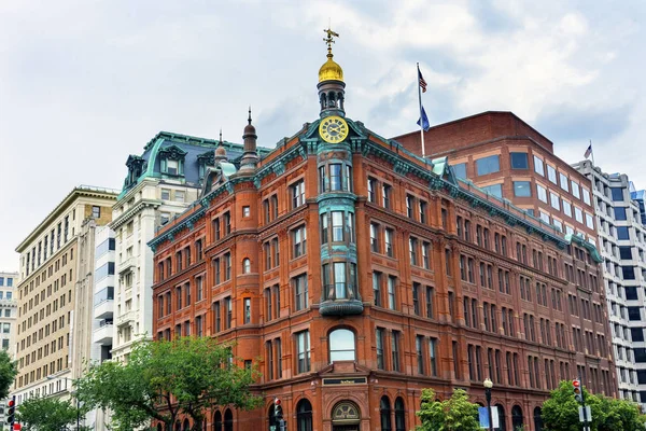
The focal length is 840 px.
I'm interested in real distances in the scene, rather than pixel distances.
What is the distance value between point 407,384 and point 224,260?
60.5ft

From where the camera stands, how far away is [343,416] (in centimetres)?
5197

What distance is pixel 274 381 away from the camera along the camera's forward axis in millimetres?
57719

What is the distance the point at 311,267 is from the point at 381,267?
506 cm

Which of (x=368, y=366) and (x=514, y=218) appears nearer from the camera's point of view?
(x=368, y=366)

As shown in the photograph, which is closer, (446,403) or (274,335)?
(446,403)

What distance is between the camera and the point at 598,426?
66.4 m

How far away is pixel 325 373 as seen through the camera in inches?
2067

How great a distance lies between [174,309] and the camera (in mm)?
75875

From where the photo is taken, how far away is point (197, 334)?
70062 millimetres

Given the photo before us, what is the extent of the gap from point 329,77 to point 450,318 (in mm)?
20199

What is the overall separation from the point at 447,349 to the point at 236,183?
2018 cm

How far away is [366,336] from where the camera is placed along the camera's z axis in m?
53.1

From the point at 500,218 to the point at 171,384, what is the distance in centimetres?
3497

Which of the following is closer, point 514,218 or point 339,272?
point 339,272

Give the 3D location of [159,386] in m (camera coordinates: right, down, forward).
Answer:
(-10.69, 11.18, 54.75)

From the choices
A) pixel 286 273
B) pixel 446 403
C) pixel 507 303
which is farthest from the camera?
pixel 507 303

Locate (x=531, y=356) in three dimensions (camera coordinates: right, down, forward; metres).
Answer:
(18.68, 12.60, 74.94)

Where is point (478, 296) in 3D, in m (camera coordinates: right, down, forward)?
(12.72, 6.64, 68.31)

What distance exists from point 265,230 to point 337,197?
909 centimetres

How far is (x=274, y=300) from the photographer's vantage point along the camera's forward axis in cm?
6006

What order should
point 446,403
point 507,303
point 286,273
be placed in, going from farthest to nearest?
1. point 507,303
2. point 286,273
3. point 446,403

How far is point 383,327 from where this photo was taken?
182ft
